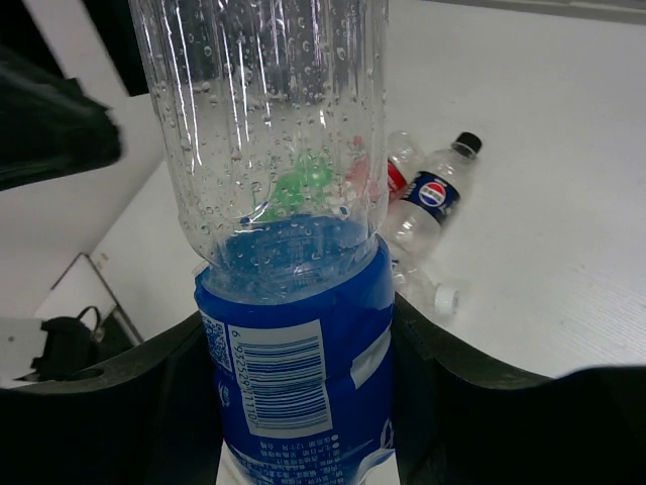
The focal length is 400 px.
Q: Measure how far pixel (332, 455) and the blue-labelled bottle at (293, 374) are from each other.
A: 2.6 centimetres
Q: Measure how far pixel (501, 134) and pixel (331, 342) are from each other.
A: 46.2 centimetres
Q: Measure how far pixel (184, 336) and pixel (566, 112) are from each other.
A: 49.7 centimetres
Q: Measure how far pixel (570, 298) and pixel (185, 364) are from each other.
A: 38.9 centimetres
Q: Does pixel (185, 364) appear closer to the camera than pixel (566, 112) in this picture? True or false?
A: True
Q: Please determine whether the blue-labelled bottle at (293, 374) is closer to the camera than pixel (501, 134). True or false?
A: True
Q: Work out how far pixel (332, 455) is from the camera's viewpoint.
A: 9.8 centimetres
